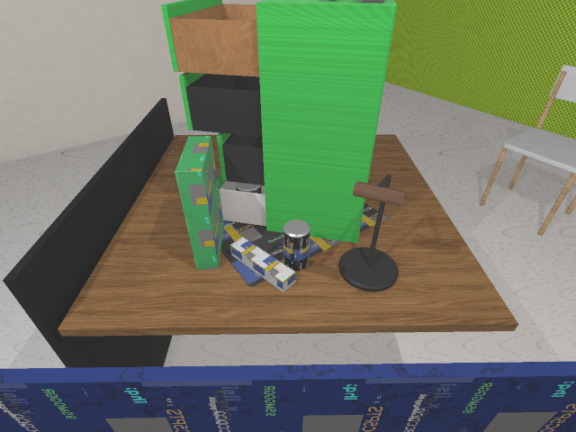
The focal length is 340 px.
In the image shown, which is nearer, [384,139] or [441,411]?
[441,411]

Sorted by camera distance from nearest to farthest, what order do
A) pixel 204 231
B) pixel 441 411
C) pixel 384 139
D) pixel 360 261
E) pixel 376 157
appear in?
pixel 441 411 → pixel 204 231 → pixel 360 261 → pixel 376 157 → pixel 384 139

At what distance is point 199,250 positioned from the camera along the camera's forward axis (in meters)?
0.84

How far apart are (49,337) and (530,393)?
0.89 m

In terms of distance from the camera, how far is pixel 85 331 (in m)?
0.74

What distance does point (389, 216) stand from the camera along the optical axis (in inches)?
41.88

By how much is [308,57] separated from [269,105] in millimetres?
137

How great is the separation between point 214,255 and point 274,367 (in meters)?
0.44

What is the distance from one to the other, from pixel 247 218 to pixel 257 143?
0.909 ft

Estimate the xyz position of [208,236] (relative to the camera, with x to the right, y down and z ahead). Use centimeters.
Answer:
(-19.0, 4.8, 81.4)

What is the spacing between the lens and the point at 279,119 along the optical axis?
79.4 centimetres

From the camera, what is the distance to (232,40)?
725 millimetres

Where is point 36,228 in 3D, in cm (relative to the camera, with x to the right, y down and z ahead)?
(-157.3, 7.6, 213.1)

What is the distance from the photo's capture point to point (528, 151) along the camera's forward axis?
197.2cm

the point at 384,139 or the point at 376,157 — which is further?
the point at 384,139

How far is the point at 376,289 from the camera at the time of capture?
812 millimetres

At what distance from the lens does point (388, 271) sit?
85.1 centimetres

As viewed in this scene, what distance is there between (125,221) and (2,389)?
2.104 ft

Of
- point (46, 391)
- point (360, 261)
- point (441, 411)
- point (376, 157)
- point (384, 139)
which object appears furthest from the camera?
point (384, 139)

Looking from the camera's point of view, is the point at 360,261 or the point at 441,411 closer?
the point at 441,411

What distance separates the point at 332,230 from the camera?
0.96m

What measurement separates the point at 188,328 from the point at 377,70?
0.67m

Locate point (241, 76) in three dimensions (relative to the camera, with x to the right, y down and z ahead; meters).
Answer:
(-0.146, -0.439, 1.075)
